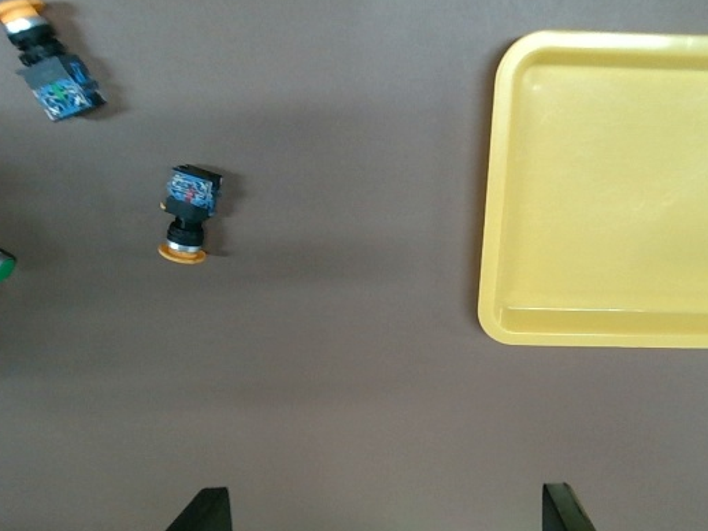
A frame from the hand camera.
Aligning the claw with the yellow tray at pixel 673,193 in the gripper's own frame takes 0.234 m to the right and 0.119 m up.
In the plane normal to the approach direction, the tool must move to align with the orange-yellow cap at pixel 22,6 by 0.270 m to the left and 0.244 m up.
To be level with the orange-yellow cap at pixel 22,6, the gripper must still advance 0.242 m.
Depth-wise, along the approach, the yellow tray lies in front of the fingers by 0.312 m.
